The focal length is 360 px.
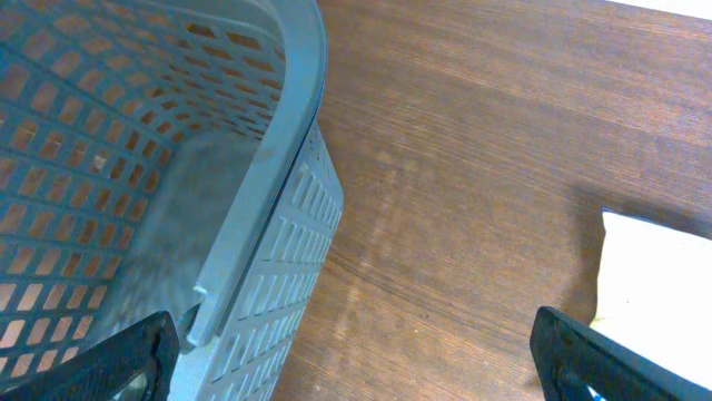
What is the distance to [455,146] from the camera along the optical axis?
42.7cm

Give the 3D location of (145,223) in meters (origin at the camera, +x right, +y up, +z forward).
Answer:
(-0.256, -0.027, 0.433)

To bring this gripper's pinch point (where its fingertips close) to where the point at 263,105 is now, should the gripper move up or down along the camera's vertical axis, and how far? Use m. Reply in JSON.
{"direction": "up", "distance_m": 0.117}

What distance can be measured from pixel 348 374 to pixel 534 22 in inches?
18.57

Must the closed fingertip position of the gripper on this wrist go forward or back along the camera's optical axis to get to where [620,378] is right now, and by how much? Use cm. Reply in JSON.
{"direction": "back", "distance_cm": 3.0}

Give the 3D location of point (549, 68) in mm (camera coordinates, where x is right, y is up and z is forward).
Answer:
(228, 158, 426)

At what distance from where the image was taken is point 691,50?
1.309ft

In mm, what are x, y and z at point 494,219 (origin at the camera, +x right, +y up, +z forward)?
(152, -21, 400)

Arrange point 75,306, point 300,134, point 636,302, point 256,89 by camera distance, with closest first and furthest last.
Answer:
point 300,134
point 256,89
point 636,302
point 75,306

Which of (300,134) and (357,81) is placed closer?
(300,134)

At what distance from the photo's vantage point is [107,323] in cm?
42.1

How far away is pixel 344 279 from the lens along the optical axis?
417 millimetres

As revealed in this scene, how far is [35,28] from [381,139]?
330 millimetres

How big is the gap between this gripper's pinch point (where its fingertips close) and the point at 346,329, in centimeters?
32.8

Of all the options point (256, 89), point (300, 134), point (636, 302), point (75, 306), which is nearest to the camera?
point (300, 134)

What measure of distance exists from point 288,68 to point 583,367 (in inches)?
5.68

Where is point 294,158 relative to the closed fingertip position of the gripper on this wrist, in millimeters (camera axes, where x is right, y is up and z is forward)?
(-25, 51, 55)

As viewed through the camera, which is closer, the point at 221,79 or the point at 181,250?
the point at 221,79

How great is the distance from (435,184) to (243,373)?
279 mm

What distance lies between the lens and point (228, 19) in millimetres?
206

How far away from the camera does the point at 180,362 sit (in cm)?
14.1

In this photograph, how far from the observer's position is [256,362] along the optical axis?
0.278 m

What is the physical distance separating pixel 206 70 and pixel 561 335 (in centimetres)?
29.6

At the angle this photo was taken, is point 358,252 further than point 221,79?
Yes

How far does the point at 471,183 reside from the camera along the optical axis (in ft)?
1.357

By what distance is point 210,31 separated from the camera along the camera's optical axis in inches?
9.38
